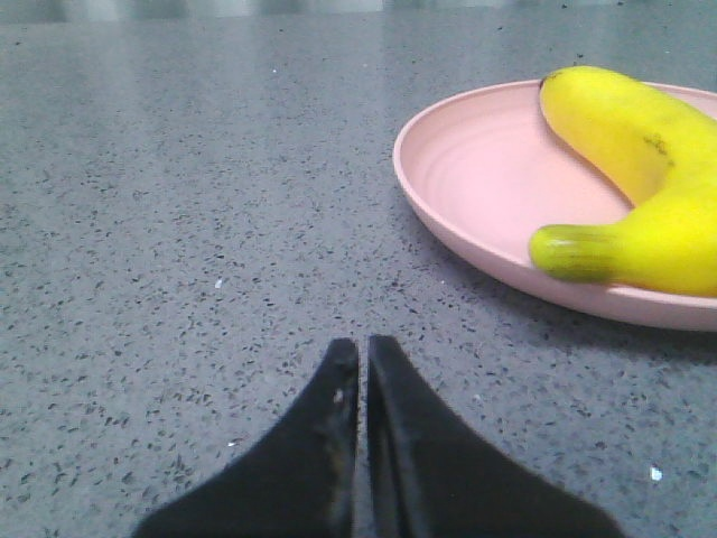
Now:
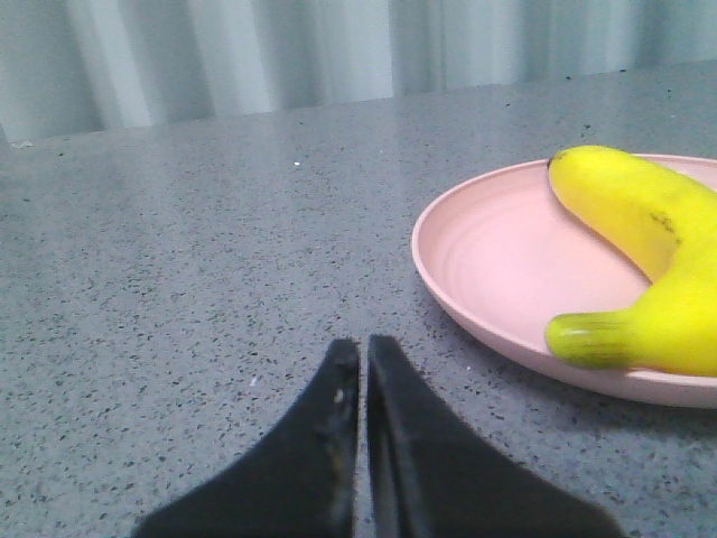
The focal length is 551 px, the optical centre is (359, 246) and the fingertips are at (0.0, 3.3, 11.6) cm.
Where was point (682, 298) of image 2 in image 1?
[673, 216]
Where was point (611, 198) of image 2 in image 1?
[603, 121]
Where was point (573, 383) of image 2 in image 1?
[548, 300]
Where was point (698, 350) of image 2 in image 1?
[686, 268]
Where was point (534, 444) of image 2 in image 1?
[505, 356]
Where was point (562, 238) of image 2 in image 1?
[548, 160]
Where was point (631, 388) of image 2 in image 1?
[609, 305]
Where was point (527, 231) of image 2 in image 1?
[512, 152]
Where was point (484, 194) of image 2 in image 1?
[471, 112]
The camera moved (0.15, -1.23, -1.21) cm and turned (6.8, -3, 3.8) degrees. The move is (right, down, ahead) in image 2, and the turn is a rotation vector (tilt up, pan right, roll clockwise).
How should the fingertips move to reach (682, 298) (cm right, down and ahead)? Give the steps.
Match in image 1: (673, 216)
Lens distortion: small
With the camera's turn undone = (673, 216) rotated by (-6.8, 3, -3.8) degrees = (711, 259)
Shift in y = 259 - 298 = -39 px
Pixels from centre = 259 - 246 = 13 px
Depth = (focal length × move down - pixels from centre × move ahead) / shift = (551 × (-1.23) - 13 × (-1.21)) / (-39) = (-677.73 - (-15.73)) / (-39) = -662 / (-39) = 17.0 cm
Right of the camera ≈ 9.8 cm
Down from the camera ≈ 1.6 cm
Offset = (right, down, depth) - fingertips = (9.8, 1.6, 17.0) - (0.0, 3.3, 11.6) = (9.8, -1.7, 5.4) cm
Between the fingers? no
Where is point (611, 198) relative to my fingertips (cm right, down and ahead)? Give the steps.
Match in image 1: (603, 121)
Lens distortion: small
With the camera's turn undone = (603, 121) rotated by (-6.8, 3, -3.8) degrees = (626, 169)
Shift in y = 169 - 198 = -29 px
Pixels from centre = 169 - 246 = -77 px
Depth = (focal length × move down - pixels from centre × move ahead) / shift = (551 × (-1.23) - (-77) × (-1.21)) / (-29) = (-677.73 - 93.17) / (-29) = -770.9 / (-29) = 26.6 cm
Right of the camera ≈ 12.0 cm
Down from the camera ≈ -2.3 cm
Offset = (right, down, depth) - fingertips = (12.0, -2.3, 26.6) - (0.0, 3.3, 11.6) = (12.0, -5.6, 15.0) cm
Between the fingers? no
